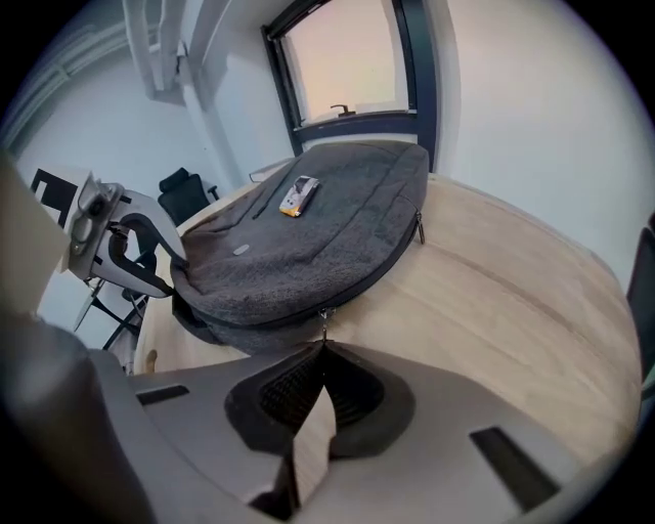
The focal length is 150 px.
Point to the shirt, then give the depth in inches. I can't see the shirt here.
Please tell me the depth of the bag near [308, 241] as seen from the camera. 6.7 inches
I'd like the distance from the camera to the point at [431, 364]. 3.8 inches
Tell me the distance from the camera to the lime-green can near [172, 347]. This photo doesn't show any lime-green can.
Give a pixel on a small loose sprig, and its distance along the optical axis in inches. I don't see a small loose sprig.
